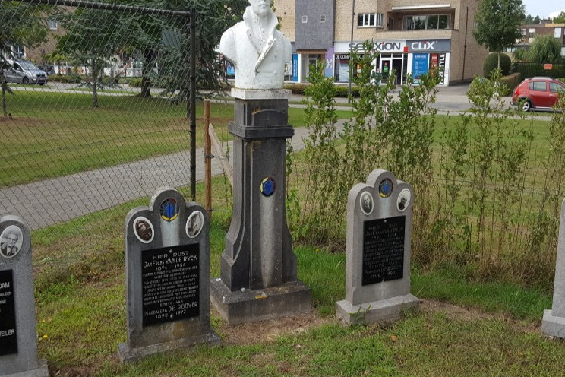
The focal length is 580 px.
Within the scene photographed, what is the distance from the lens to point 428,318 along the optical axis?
5.23 meters

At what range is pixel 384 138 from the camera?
21.9 feet

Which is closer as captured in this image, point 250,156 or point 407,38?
point 250,156

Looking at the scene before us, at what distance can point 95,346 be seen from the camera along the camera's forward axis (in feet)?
14.9

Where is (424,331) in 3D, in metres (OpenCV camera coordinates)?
(1.19, 1.20, 4.92)

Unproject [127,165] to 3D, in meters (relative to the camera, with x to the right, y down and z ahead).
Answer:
(-3.14, -0.47, 11.76)

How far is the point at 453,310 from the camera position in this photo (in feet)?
17.9

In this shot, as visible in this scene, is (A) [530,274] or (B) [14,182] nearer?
(A) [530,274]

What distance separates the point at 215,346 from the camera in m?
4.60

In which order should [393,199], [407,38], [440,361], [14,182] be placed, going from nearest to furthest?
[440,361] < [393,199] < [14,182] < [407,38]

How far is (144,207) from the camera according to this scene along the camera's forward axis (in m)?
4.28

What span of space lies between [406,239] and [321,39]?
4509 cm

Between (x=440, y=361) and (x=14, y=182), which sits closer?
(x=440, y=361)

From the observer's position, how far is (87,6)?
209 inches

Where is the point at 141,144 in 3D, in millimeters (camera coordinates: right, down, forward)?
(-3404, -1057, 13982)

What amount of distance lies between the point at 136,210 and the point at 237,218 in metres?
1.34

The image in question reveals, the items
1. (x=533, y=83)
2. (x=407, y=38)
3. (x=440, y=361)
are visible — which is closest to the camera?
(x=440, y=361)

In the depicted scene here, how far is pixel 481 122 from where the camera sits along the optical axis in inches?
233

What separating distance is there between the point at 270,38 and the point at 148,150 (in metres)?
8.62

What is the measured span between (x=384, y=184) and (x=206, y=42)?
1732 cm

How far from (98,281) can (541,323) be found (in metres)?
4.27

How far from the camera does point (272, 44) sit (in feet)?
16.7

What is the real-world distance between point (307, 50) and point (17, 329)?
47.7 meters
